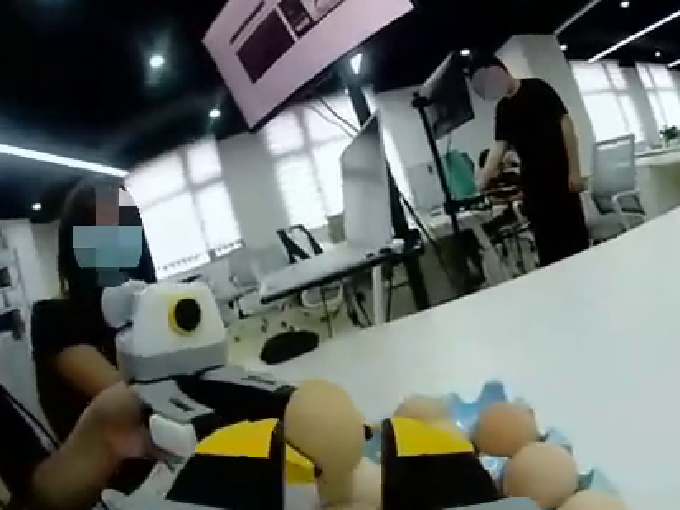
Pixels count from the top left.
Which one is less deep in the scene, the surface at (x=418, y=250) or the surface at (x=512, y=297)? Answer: The surface at (x=512, y=297)
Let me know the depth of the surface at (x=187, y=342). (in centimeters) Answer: About 21.5 cm
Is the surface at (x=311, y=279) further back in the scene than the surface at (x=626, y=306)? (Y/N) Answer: Y
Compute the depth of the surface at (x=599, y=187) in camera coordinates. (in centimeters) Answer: About 176.3 cm
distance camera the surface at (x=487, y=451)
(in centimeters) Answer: About 16.3 cm
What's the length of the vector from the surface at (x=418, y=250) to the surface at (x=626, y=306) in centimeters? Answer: About 46.9 cm
